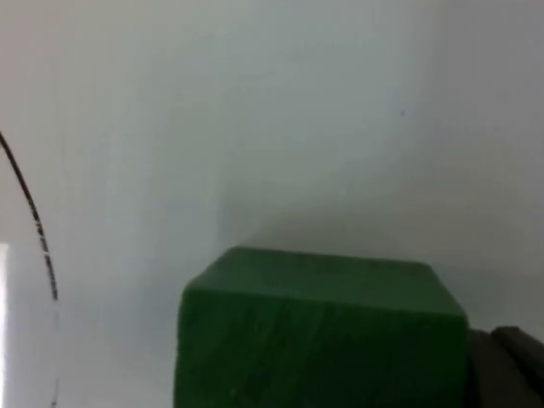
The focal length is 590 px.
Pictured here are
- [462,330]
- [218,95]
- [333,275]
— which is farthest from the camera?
[218,95]

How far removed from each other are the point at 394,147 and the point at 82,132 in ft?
0.267

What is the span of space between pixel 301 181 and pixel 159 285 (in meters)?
0.047

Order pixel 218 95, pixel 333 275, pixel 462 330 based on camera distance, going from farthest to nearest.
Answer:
1. pixel 218 95
2. pixel 333 275
3. pixel 462 330

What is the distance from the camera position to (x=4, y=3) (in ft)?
0.521

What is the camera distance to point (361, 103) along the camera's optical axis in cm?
14.8

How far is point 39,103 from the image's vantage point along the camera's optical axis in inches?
6.26

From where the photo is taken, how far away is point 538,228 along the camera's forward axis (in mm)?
144

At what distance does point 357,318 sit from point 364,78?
0.069 metres

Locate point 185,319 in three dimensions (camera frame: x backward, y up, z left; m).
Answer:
(-0.108, -0.021, 0.016)

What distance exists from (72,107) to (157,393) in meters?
0.080

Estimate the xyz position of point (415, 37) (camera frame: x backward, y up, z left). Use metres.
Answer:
(-0.145, 0.040, -0.035)

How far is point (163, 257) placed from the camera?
157 millimetres

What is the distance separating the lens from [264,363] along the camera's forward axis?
4.11 inches

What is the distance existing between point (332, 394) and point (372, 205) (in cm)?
5.8

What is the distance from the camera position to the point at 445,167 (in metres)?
0.146

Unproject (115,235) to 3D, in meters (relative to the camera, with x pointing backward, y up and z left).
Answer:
(-0.158, -0.009, 0.042)

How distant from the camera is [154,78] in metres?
0.154

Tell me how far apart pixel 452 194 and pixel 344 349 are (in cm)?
6.1

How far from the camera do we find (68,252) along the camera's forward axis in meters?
0.160

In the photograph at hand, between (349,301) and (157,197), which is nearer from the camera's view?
(349,301)

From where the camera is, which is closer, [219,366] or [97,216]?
[219,366]
